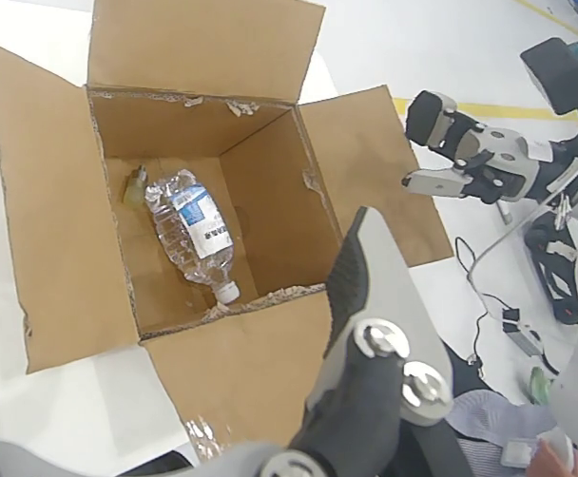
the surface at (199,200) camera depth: 0.56 metres
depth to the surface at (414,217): 0.61 metres
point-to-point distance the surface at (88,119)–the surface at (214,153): 0.31 metres
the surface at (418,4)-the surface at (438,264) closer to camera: the surface at (438,264)
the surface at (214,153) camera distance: 0.67 metres
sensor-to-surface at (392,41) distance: 3.01 metres
